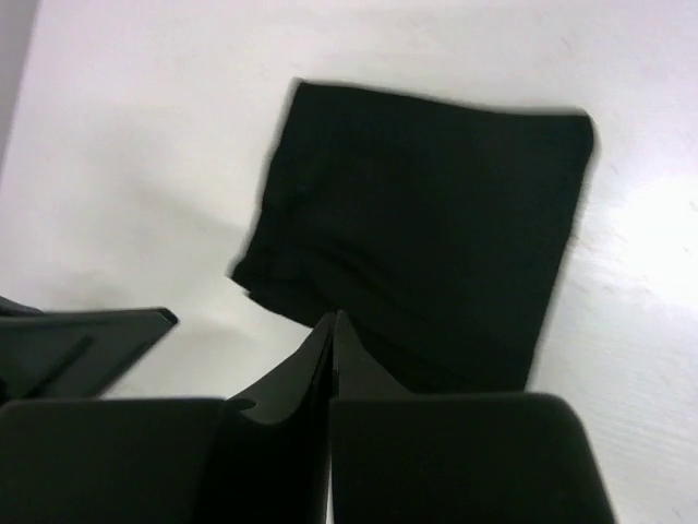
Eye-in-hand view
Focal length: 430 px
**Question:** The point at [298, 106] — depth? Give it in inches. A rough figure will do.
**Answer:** 12 in.

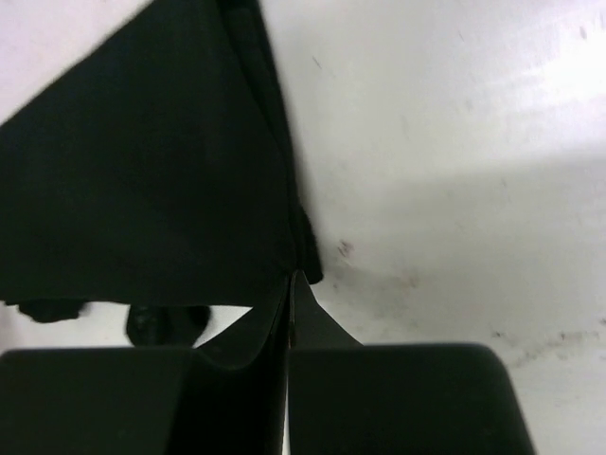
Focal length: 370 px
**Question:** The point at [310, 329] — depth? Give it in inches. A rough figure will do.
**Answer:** 3 in.

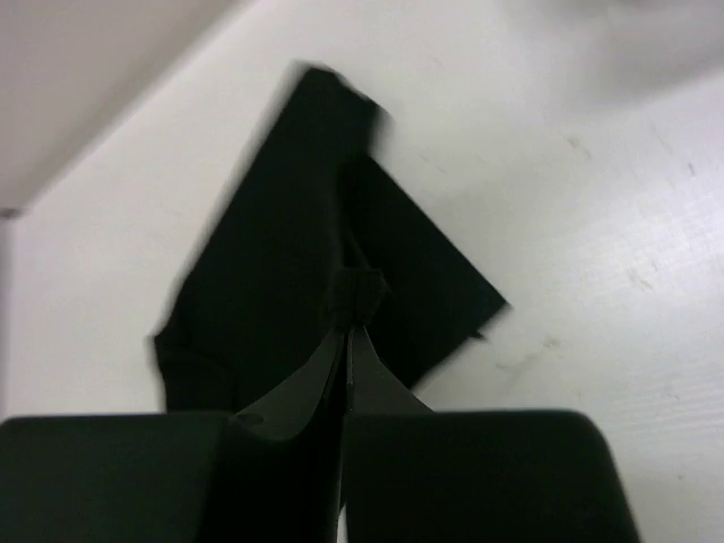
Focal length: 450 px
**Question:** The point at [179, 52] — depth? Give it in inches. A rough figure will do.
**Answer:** 21 in.

